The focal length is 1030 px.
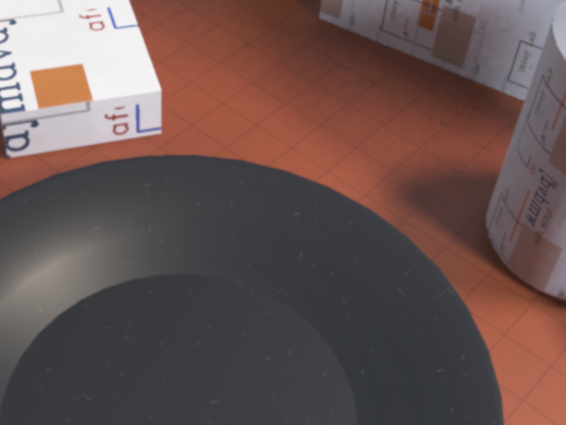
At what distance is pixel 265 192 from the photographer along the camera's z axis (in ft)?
1.377

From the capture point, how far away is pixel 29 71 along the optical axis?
1.465ft

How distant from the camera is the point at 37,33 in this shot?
0.465 m

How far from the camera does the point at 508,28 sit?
48.0 cm

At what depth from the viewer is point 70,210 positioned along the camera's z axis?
16.03 inches

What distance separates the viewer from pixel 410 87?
0.503m

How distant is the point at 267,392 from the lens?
0.375m

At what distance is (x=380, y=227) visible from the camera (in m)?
0.408

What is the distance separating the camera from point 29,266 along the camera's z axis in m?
0.394
